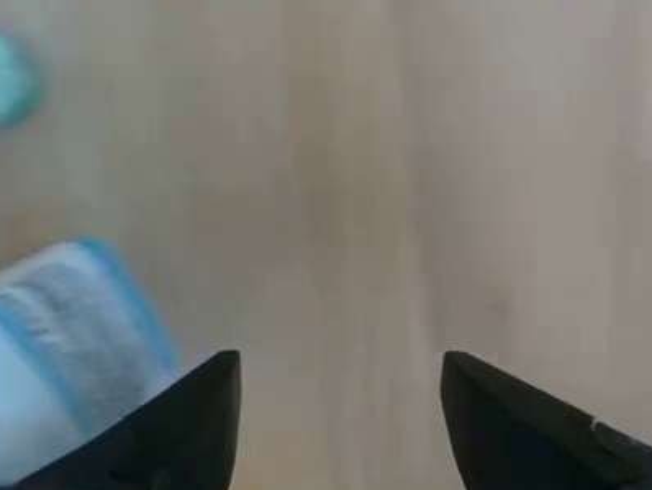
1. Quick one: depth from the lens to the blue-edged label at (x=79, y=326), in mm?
104 mm, roughly.
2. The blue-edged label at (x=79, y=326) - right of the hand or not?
no
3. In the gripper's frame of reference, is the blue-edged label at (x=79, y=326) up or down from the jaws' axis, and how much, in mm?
Moving 10 mm up aligns it.
